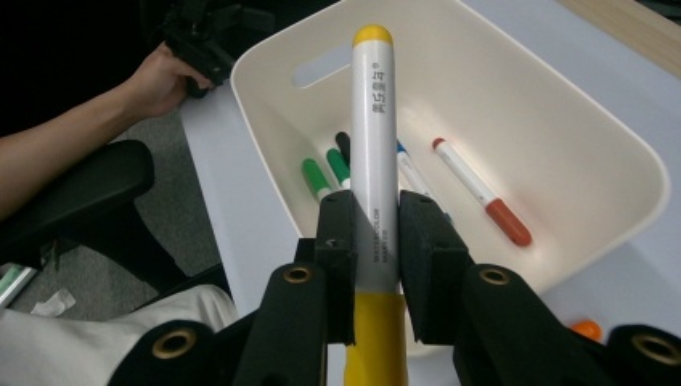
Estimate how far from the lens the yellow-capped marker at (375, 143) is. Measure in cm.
10.4
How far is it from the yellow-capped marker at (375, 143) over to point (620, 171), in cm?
17.2
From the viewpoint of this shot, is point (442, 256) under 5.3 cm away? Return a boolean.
false
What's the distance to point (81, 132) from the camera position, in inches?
16.0
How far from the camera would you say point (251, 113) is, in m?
0.282
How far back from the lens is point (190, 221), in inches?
49.2
